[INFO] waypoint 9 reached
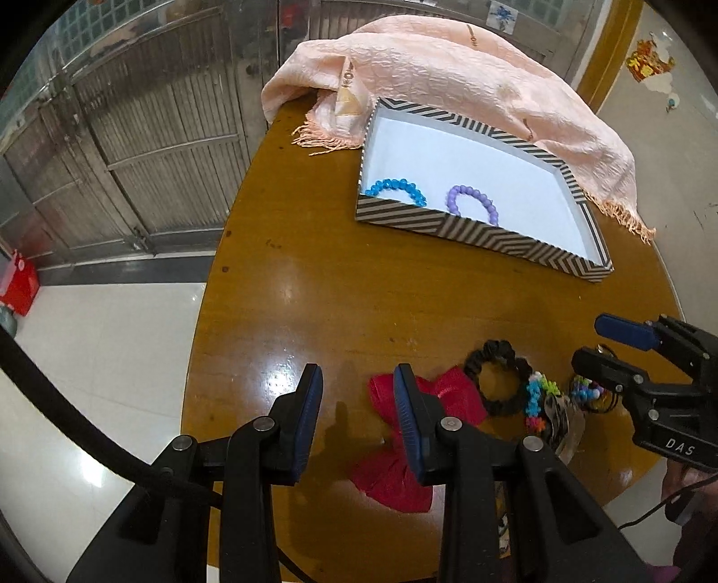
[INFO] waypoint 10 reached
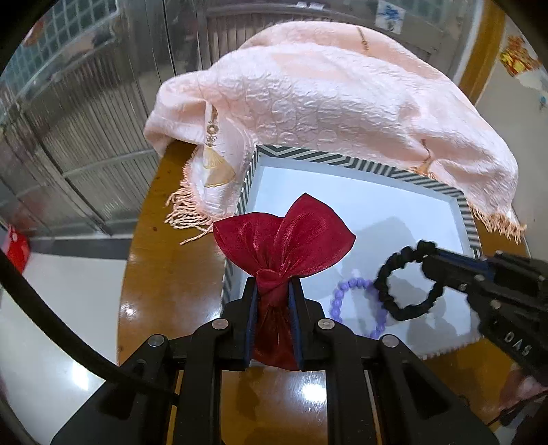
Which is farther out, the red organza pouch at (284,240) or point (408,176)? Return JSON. {"result": "point (408,176)"}
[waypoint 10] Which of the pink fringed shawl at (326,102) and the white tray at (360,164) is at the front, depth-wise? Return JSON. {"result": "pink fringed shawl"}
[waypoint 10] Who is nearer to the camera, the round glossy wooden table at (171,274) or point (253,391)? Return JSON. {"result": "point (253,391)"}
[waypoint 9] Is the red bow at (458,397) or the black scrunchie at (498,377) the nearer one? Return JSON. {"result": "red bow"}
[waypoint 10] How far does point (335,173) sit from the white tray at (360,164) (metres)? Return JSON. {"result_m": 0.034}
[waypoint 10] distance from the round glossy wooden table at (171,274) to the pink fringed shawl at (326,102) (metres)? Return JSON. {"result_m": 0.259}
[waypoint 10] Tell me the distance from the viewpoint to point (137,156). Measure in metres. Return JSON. {"result_m": 0.623}
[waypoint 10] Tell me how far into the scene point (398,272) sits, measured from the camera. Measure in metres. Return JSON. {"result_m": 0.209}
